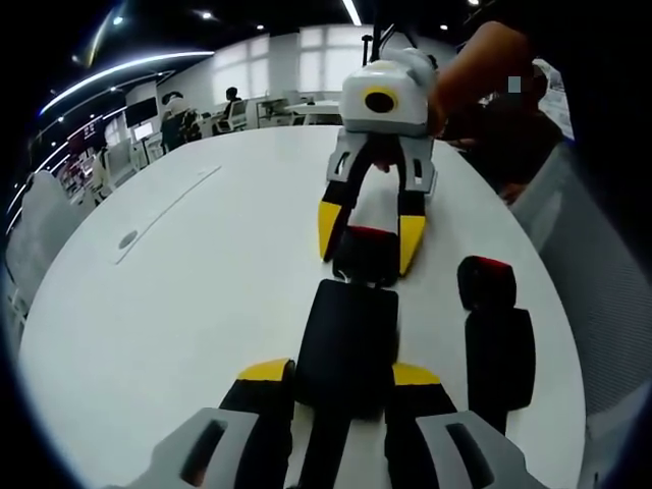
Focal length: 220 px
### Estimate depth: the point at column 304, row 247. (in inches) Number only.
8

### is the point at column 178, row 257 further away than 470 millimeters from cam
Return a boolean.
false

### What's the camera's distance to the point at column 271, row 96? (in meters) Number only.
3.35

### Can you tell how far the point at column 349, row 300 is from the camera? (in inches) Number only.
5

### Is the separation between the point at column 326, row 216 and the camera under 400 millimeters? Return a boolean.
true

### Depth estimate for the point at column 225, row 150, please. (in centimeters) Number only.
51

